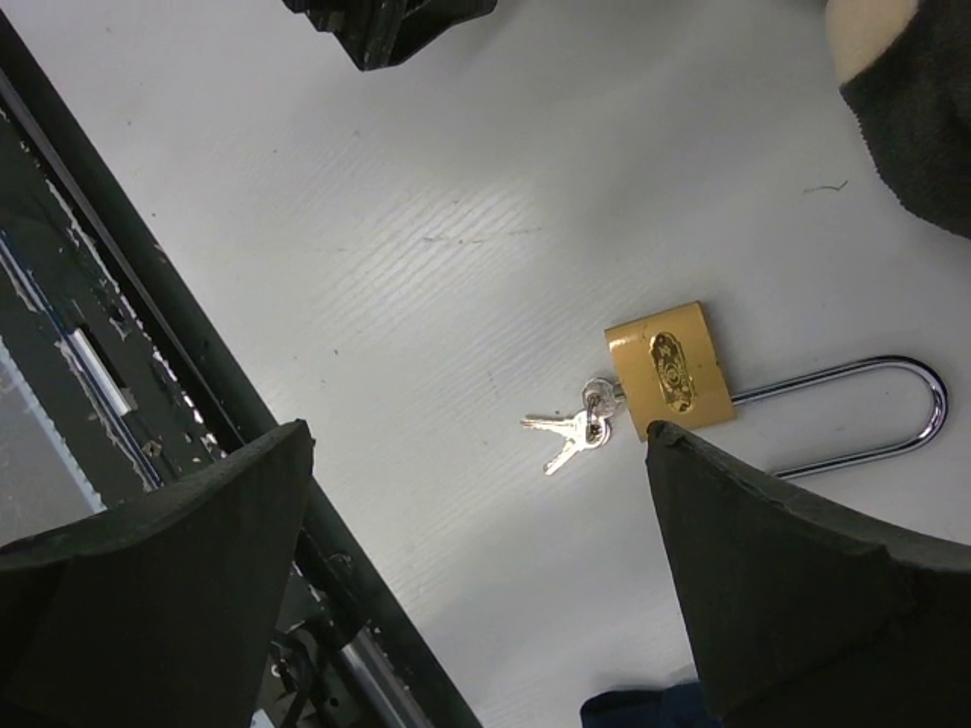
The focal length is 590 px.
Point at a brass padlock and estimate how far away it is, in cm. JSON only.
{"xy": [665, 360], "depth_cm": 27.2}
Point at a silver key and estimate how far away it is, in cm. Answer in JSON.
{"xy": [584, 433], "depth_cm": 30.0}
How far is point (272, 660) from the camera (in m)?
0.373
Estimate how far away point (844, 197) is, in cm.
25.3
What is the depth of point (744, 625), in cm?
9.5
